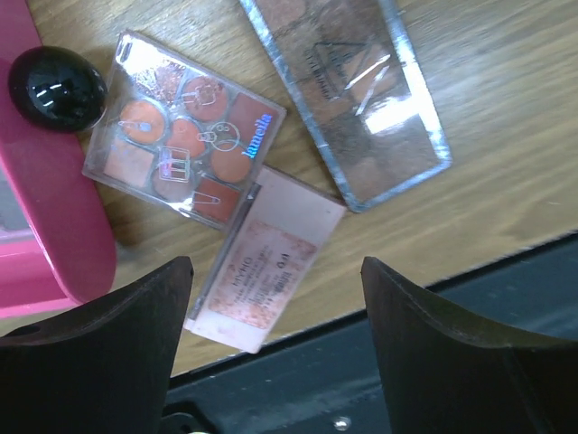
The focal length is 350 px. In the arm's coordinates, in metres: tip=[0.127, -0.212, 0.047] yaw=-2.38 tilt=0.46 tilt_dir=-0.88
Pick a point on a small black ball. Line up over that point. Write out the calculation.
Small black ball: at (57, 89)
Spot straight below the gripper: (276, 235)
Offset right in the image ≈ -0.074 m
Offset up in the image ≈ 0.070 m
Image right, in the arm's axes = (cos(yaw), sin(yaw)) = (cos(-2.38), sin(-2.38)) = (-0.724, -0.690)
Image up, in the arm's axes = (-sin(yaw), cos(yaw)) = (0.690, -0.724)
Move = offset right · image right + offset up · image up = -0.074 · (-0.724, -0.690) + 0.070 · (0.690, -0.724) = (0.102, 0.000) m
Target = tip + move = (0.127, -0.212) + (0.102, 0.000) = (0.229, -0.212) m
Distance to move = √(0.102² + 0.000²) = 0.102 m
Lined up already (within 0.02 m)? 0.102 ≥ 0.02, so no
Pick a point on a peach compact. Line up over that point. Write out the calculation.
Peach compact: at (181, 140)
Spot straight below the gripper: (276, 235)
Offset right in the image ≈ -0.041 m
Offset up in the image ≈ 0.048 m
Image right, in the arm's axes = (cos(yaw), sin(yaw)) = (cos(-2.38), sin(-2.38)) = (-0.724, -0.690)
Image up, in the arm's axes = (-sin(yaw), cos(yaw)) = (0.690, -0.724)
Move = offset right · image right + offset up · image up = -0.041 · (-0.724, -0.690) + 0.048 · (0.690, -0.724) = (0.063, -0.006) m
Target = tip + move = (0.127, -0.212) + (0.063, -0.006) = (0.190, -0.218) m
Distance to move = √(0.063² + (-0.006)²) = 0.063 m
Lined up already (within 0.02 m)? 0.063 ≥ 0.02, so no
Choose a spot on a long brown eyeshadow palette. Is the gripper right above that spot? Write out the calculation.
Long brown eyeshadow palette: at (341, 53)
Spot straight below the gripper: (276, 235)
Offset right in the image ≈ 0.028 m
Offset up in the image ≈ 0.083 m
Image right, in the arm's axes = (cos(yaw), sin(yaw)) = (cos(-2.38), sin(-2.38)) = (-0.724, -0.690)
Image up, in the arm's axes = (-sin(yaw), cos(yaw)) = (0.690, -0.724)
Move = offset right · image right + offset up · image up = 0.028 · (-0.724, -0.690) + 0.083 · (0.690, -0.724) = (0.037, -0.079) m
Target = tip + move = (0.127, -0.212) + (0.037, -0.079) = (0.164, -0.291) m
Distance to move = √(0.037² + (-0.079)²) = 0.087 m
Lined up (within 0.02 m)? 0.087 ≥ 0.02, so no
